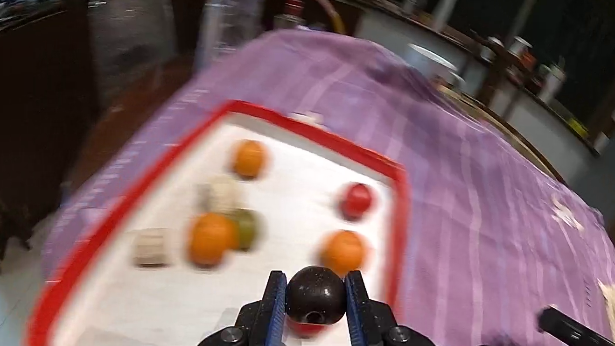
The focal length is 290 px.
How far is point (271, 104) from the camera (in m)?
0.362
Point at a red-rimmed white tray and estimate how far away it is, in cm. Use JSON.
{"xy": [105, 308], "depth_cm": 14.4}
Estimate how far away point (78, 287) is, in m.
0.138
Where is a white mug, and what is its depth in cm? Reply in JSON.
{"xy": [434, 67], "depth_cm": 48.9}
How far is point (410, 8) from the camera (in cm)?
131.3
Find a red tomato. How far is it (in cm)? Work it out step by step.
Position in the image: (357, 200)
Opposite edges: (343, 215), (368, 187)
Size in pixels = √((368 - 343)² + (215 - 187)²) = 38 px
Real size ≈ 3.3 cm
Distance from the camera = focal length × real size / size in pixels = 290 × 3.3 / 38 = 25.2 cm
